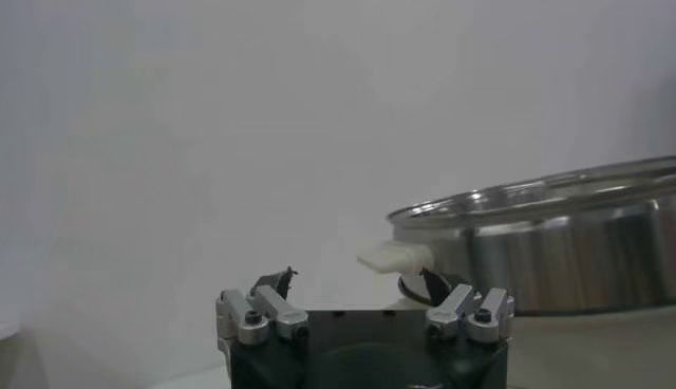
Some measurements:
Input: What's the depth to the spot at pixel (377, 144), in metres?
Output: Somewhere near 0.676 m.
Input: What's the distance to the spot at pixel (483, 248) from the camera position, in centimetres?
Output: 23.1 cm, roughly.
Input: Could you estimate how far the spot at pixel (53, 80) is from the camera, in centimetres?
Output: Approximately 56.0 cm.
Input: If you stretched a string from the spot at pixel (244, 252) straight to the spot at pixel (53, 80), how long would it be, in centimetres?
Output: Approximately 41.8 cm.
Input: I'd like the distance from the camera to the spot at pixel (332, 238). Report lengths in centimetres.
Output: I'd say 66.2 cm.
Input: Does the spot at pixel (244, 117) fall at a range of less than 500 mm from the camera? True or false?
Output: False.
